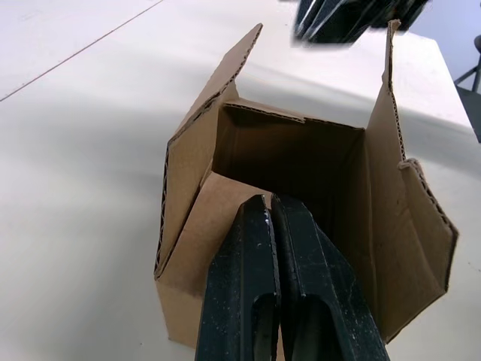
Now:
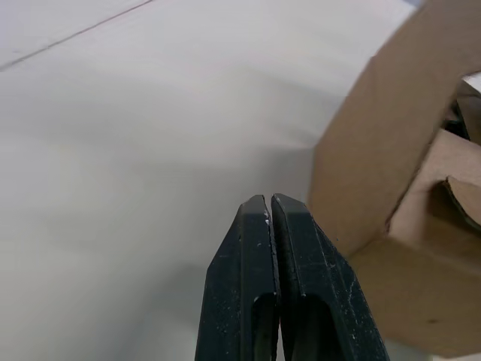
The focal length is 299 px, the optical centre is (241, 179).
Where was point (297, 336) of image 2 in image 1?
on the gripper
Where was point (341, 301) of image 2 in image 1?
on the gripper
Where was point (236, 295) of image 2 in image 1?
on the gripper
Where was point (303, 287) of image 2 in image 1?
on the gripper
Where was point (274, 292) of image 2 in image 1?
on the gripper
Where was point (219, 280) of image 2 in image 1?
on the gripper
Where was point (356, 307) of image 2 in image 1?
on the gripper
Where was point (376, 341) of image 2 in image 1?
on the gripper
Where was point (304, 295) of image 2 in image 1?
on the gripper
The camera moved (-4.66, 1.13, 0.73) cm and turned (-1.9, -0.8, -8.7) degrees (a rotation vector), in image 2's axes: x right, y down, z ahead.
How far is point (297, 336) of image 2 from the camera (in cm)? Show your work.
In image 1: it moves with the camera, so can't triangulate
Depth ≈ 6.0 cm
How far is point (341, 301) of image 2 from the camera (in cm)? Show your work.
In image 1: it moves with the camera, so can't triangulate
Depth ≈ 5.7 cm
